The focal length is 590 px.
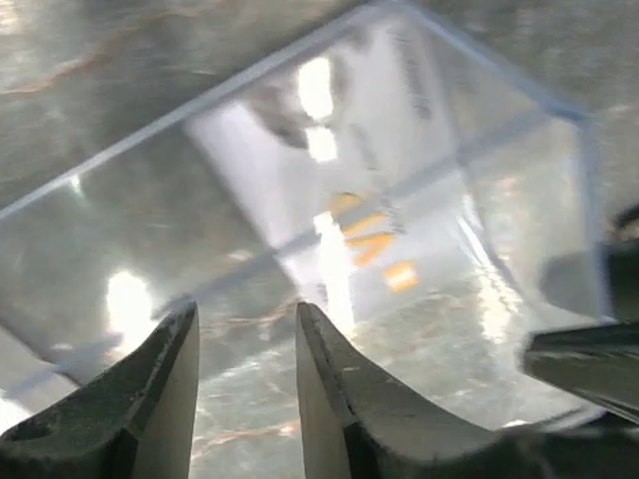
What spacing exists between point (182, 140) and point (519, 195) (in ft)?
0.341

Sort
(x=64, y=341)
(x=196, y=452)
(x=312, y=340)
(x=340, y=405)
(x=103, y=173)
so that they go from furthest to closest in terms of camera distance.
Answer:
(x=196, y=452) → (x=64, y=341) → (x=103, y=173) → (x=312, y=340) → (x=340, y=405)

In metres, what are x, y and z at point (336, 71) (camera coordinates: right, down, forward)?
(0.004, -0.040, 0.143)

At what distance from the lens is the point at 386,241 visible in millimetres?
182

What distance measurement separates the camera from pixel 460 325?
0.714 feet

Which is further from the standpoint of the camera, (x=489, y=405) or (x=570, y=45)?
(x=489, y=405)

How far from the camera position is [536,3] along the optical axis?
14.7 centimetres

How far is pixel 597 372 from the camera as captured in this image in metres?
0.126

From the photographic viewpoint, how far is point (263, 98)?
0.141m

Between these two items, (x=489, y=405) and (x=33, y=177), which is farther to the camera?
(x=489, y=405)

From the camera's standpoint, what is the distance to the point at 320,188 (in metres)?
0.163

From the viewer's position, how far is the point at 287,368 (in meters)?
0.207

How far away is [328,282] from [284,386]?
0.051 m

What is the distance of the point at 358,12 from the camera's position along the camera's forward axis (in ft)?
0.445

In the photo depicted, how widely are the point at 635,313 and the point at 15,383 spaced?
0.566 feet

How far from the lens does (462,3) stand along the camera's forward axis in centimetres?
14.2

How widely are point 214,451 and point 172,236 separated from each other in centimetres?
10.9

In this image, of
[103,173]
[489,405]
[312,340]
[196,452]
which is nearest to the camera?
[312,340]

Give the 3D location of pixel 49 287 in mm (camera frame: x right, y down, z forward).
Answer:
(-76, 13, 157)

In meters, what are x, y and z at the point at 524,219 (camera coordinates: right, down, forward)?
(0.064, -0.006, 0.193)

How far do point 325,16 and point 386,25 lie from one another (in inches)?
0.60

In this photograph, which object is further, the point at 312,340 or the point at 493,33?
the point at 493,33

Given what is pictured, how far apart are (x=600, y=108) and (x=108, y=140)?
0.134 meters
